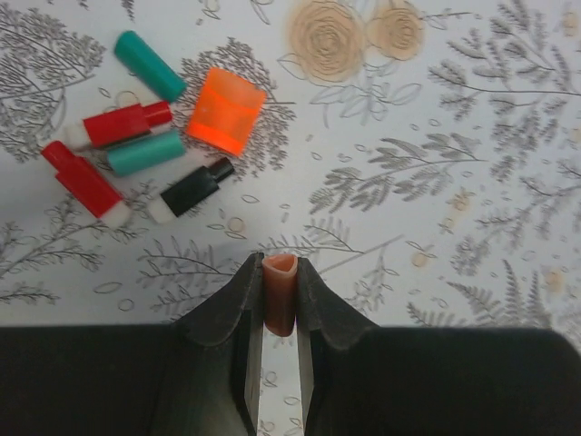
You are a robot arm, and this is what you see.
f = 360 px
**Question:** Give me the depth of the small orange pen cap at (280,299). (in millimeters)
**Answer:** 123 millimeters.

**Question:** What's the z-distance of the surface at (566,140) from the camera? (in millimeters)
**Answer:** 224 millimeters.

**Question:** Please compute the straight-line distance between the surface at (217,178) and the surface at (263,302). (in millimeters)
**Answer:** 63 millimeters.

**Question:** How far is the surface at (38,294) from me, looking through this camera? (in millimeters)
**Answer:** 152 millimeters.

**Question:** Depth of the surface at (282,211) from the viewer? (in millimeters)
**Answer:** 178 millimeters.

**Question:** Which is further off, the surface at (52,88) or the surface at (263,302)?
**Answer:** The surface at (52,88).

